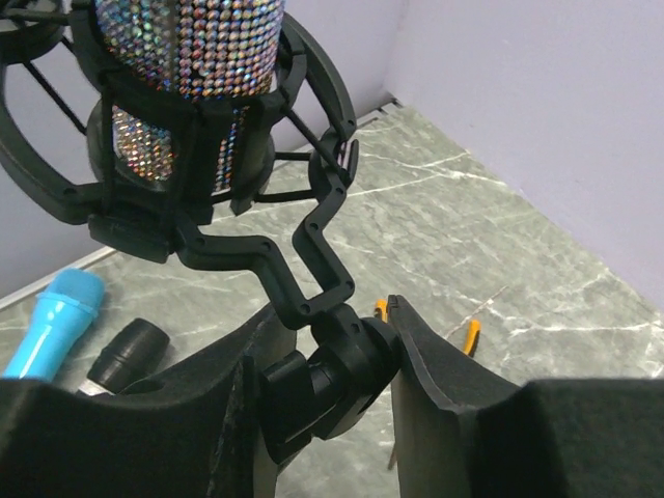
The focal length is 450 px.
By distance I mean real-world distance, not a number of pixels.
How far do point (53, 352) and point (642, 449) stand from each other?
443 millimetres

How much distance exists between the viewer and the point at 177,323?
43.7 cm

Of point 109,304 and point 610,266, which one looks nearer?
point 109,304

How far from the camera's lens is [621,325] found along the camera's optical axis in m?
0.468

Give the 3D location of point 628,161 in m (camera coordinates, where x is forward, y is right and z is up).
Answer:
(0.437, 0.301, 0.089)

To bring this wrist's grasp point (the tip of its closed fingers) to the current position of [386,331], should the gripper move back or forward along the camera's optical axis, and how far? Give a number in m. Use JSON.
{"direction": "back", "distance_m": 0.035}

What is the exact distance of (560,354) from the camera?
444 mm

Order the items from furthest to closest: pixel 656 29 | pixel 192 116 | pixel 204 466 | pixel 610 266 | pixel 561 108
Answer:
pixel 610 266 → pixel 561 108 → pixel 656 29 → pixel 192 116 → pixel 204 466

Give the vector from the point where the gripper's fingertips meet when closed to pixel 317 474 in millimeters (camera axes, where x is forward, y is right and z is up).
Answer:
(223, -14, -168)

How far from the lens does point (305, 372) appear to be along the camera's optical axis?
0.106 metres

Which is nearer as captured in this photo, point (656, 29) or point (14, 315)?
point (656, 29)

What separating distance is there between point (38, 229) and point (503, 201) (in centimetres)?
51.0

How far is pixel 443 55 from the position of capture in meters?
0.562

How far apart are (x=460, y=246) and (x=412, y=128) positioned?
0.197 metres

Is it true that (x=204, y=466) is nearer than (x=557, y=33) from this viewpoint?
Yes

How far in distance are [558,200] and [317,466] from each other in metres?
0.399

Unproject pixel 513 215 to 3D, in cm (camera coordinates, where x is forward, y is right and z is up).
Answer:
(54.1, 22.3, 4.1)

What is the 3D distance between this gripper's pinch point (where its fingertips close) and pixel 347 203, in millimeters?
389

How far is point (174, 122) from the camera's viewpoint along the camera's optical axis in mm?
101

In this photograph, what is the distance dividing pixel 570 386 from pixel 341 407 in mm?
86

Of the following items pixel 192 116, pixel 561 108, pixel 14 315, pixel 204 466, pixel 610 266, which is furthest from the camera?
pixel 610 266

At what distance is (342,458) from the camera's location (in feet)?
1.247

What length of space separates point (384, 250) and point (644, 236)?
0.279 meters

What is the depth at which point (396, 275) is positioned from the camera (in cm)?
48.2

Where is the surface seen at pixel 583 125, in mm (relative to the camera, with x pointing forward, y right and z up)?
(457, 265, 131)

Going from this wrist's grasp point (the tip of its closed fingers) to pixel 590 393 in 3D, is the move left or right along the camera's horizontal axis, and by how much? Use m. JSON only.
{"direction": "right", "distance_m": 0.017}

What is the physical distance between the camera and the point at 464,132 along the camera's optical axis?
0.591 metres
